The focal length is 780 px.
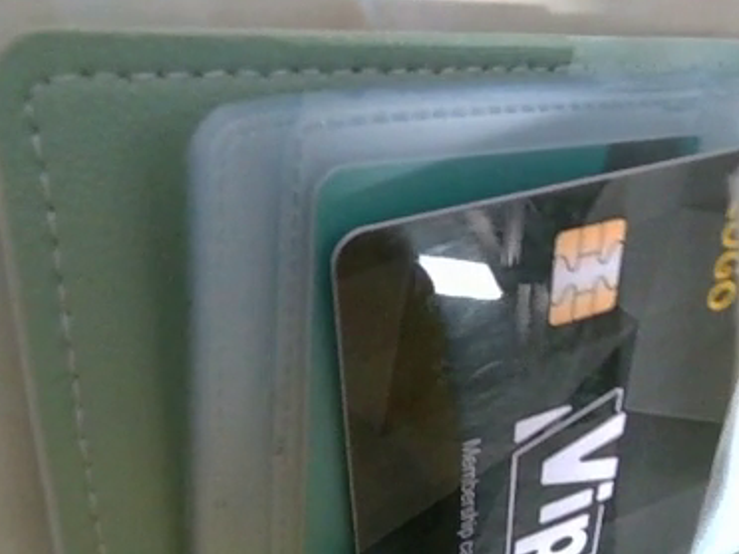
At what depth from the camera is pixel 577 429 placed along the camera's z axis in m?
0.094

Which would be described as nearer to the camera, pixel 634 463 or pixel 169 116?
pixel 169 116

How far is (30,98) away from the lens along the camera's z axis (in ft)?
0.199

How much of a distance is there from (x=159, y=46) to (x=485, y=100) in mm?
30

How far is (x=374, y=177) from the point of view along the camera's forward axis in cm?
7.0

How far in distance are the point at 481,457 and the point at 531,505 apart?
13mm

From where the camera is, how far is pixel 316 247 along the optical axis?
0.070 m

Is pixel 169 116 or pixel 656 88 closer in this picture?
pixel 169 116

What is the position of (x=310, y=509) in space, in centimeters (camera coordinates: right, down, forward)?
(-0.6, 2.4, 8.0)

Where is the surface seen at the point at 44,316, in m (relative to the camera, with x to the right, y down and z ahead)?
(-0.027, 0.003, 0.066)

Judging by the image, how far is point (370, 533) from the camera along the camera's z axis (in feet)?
0.273

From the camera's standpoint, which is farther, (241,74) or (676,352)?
(676,352)

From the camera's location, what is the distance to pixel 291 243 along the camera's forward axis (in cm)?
6.8

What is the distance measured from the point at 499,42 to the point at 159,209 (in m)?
0.040

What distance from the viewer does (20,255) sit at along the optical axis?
6.3 cm

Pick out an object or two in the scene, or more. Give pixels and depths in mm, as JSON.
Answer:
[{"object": "black card", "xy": [529, 419], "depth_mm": 89}, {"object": "card holder", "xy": [92, 340], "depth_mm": 68}, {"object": "teal card", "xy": [390, 191], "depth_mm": 72}]

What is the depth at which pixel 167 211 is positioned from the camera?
0.219ft

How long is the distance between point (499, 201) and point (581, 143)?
1.3cm
